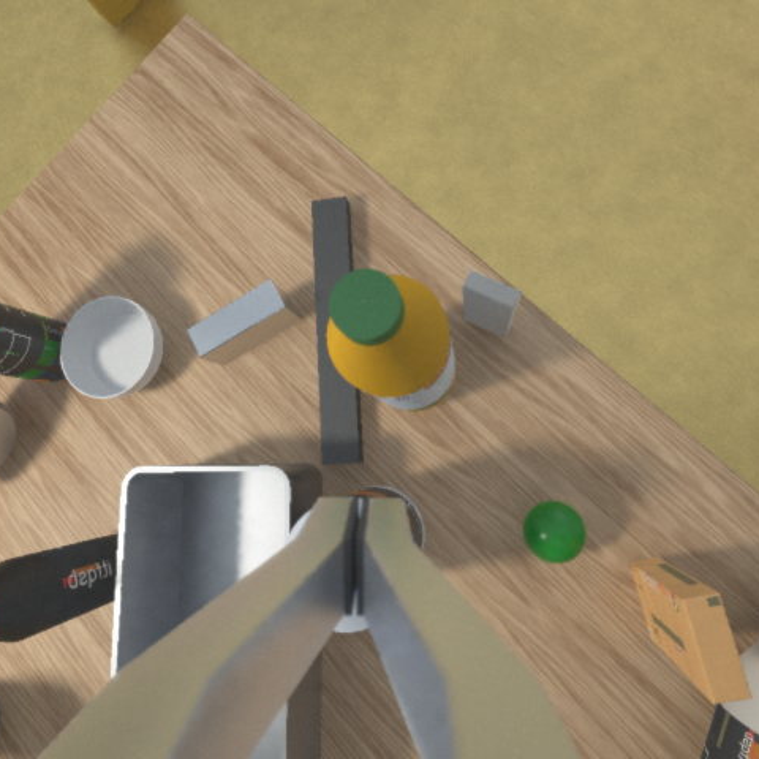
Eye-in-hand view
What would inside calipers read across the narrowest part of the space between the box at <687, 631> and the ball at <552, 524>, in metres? ~0.035 m
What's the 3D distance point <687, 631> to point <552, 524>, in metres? ~0.085 m
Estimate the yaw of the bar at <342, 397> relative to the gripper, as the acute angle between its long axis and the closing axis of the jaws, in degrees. ~86 deg
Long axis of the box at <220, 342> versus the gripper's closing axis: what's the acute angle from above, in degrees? ~30 deg
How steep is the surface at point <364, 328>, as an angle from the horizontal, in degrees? ~0 deg
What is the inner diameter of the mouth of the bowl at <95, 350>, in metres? ~0.078 m
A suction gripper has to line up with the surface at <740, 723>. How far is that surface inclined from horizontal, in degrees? ~67 deg
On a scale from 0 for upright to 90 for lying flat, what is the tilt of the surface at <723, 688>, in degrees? ~90 deg
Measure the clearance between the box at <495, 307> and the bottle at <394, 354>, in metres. ~0.022 m
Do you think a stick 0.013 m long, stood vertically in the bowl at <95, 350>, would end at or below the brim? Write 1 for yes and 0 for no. 1
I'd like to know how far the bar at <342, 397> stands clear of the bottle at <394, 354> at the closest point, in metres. ~0.010 m
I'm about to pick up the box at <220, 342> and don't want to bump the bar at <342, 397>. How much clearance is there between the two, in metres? ~0.016 m
